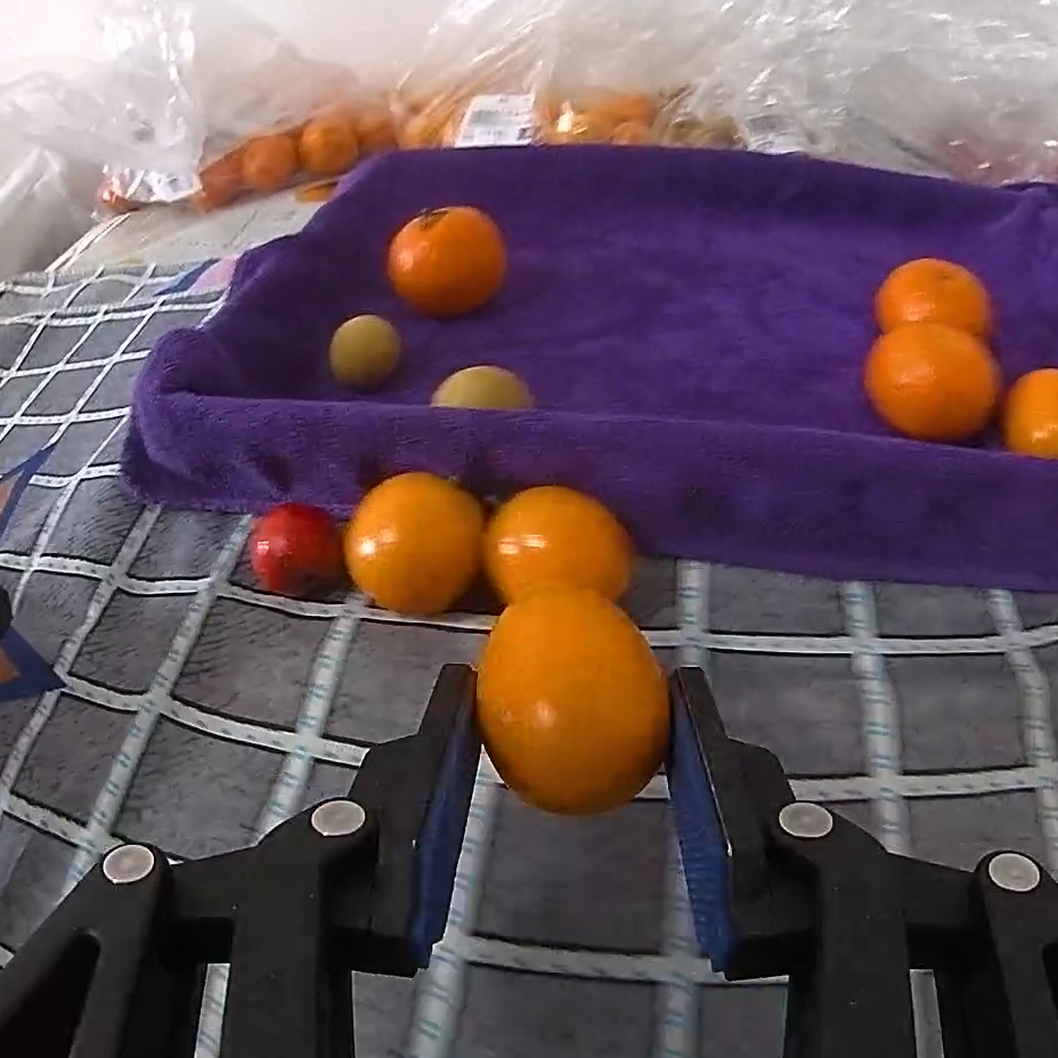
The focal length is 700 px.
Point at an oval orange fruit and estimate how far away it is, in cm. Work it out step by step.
Position in the image: (574, 711)
Opposite edges: (477, 701), (668, 701)
Span in the image = 668 − 477 = 191 px
Physical span ≈ 3.0 cm
Distance from the camera = focal length × physical span / span in the image = 700 × 3.0 / 191 = 11.0 cm
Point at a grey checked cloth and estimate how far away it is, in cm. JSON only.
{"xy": [568, 1057], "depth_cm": 9.5}
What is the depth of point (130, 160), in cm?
31.3
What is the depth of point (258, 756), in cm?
14.0
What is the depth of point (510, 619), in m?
0.118
